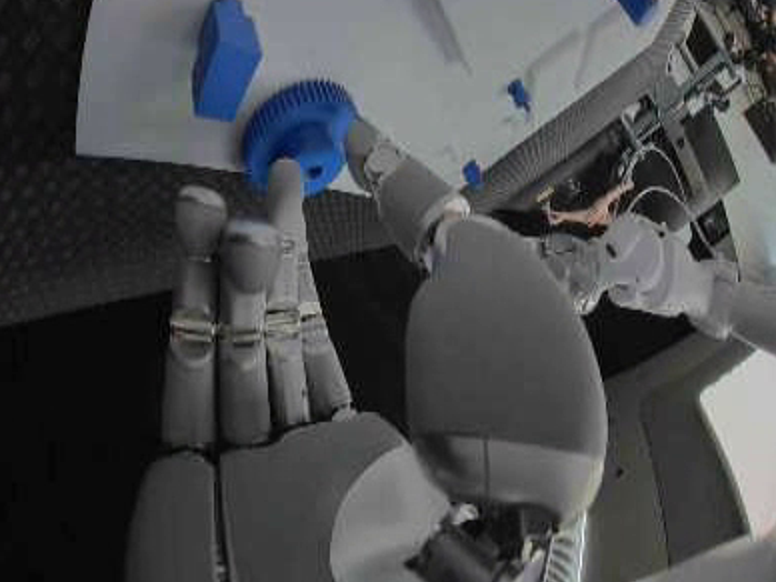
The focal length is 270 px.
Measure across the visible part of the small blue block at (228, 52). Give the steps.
Real span ≈ 3.0 cm
Edges: (216, 121), (237, 1)
Span in pixels = √((237 - 216)² + (121 - 1)²) = 122 px
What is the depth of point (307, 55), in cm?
9.4
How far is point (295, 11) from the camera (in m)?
0.076
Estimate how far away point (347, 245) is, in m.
0.346
